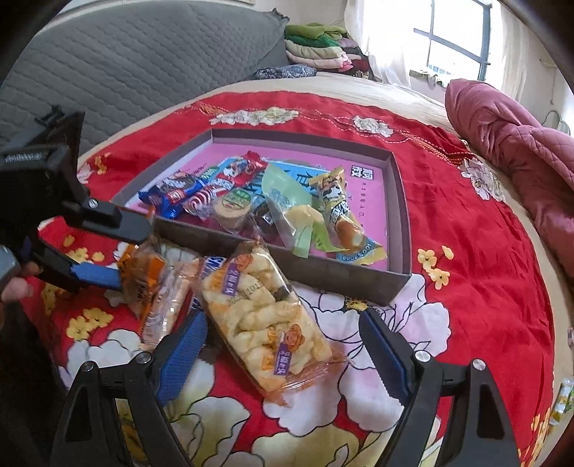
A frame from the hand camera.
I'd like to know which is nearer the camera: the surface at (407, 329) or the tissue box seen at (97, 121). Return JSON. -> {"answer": null}
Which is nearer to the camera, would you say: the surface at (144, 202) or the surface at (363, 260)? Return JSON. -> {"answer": "surface at (363, 260)"}
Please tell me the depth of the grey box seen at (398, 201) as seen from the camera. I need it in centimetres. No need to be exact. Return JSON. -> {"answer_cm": 20}
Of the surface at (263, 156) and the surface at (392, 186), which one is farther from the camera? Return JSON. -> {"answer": "surface at (263, 156)"}
